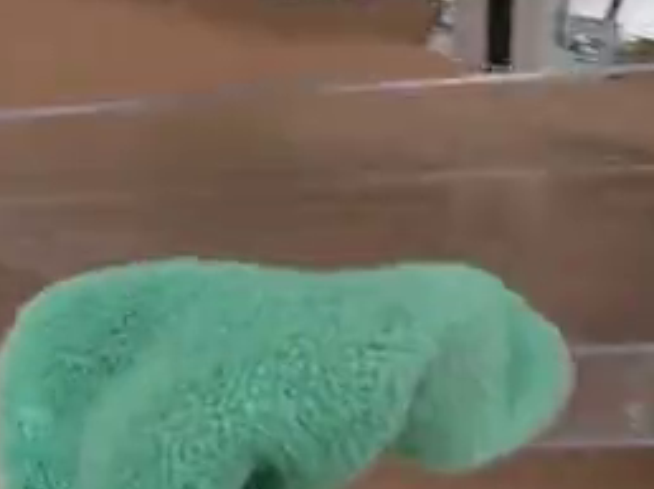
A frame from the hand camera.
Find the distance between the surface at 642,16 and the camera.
The distance from the camera to the surface at 642,16 is 17.7 inches.
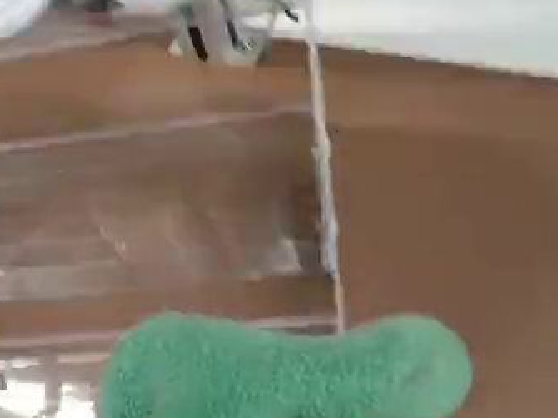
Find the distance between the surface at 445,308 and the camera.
The distance from the camera to the surface at 445,308 is 15.5 inches.
